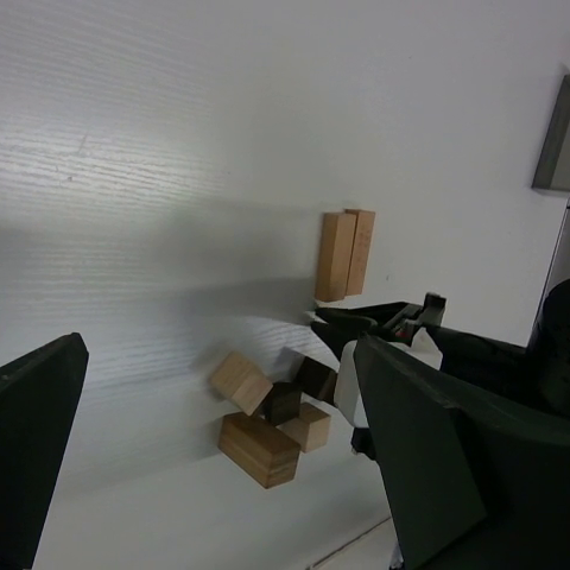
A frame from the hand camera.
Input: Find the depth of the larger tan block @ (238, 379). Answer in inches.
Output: 13.3 in
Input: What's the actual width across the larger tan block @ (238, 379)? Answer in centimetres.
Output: 4.0 cm
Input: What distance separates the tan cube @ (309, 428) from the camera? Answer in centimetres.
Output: 40.0 cm
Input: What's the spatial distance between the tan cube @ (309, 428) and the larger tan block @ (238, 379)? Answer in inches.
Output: 4.0 in
